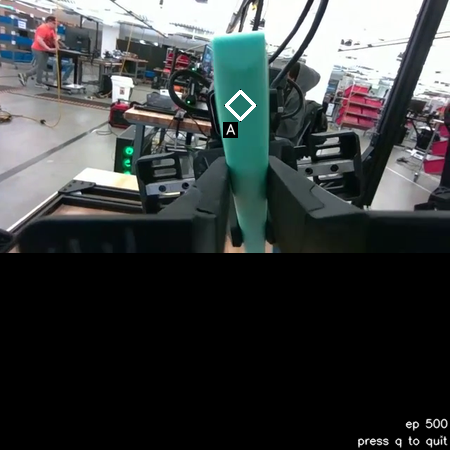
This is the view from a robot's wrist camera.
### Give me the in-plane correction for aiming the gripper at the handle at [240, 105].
0.5 centimeters left, then 3.5 centimeters up

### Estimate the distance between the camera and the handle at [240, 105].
8.2 centimeters

